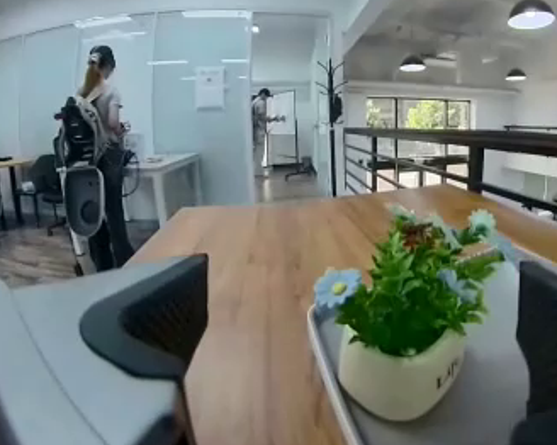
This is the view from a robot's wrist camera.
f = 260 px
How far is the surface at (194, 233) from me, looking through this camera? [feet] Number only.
2.4
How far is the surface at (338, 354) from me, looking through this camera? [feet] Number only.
1.0
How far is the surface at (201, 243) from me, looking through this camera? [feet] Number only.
2.2
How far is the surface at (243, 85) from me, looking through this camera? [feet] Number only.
9.1
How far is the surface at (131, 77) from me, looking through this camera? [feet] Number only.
9.1
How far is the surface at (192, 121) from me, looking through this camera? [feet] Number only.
9.7
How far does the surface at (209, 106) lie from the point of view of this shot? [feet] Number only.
9.4
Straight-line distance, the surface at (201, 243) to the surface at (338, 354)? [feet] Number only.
1.5
